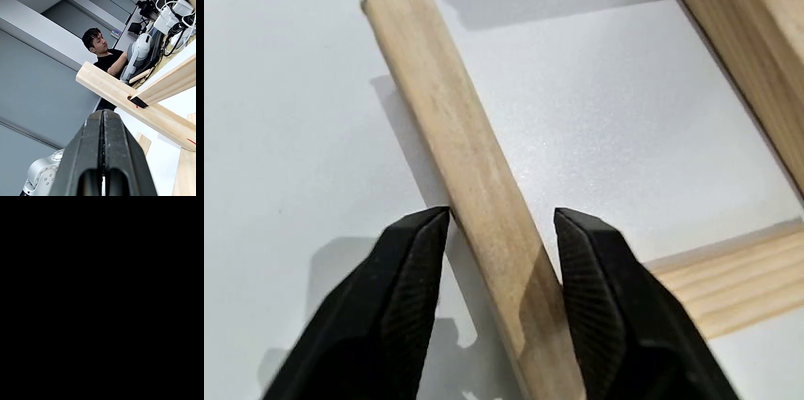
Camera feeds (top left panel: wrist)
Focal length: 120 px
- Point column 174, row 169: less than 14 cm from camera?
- No
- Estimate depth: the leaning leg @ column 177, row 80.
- By my estimate, the leaning leg @ column 177, row 80 is 12.1 cm from the camera.
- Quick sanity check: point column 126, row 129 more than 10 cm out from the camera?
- No
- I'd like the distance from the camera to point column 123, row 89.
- The depth of point column 123, row 89 is 20.1 cm.
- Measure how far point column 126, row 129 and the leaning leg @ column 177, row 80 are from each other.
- From point column 126, row 129 to the leaning leg @ column 177, row 80 it is 8.8 cm.
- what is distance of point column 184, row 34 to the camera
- Along the camera's viewing axis, point column 184, row 34 is 42.6 cm out.
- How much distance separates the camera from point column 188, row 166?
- The distance from the camera to point column 188, row 166 is 16.8 cm.
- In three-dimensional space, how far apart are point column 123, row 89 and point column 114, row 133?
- From point column 123, row 89 to point column 114, row 133 it is 14.3 cm.
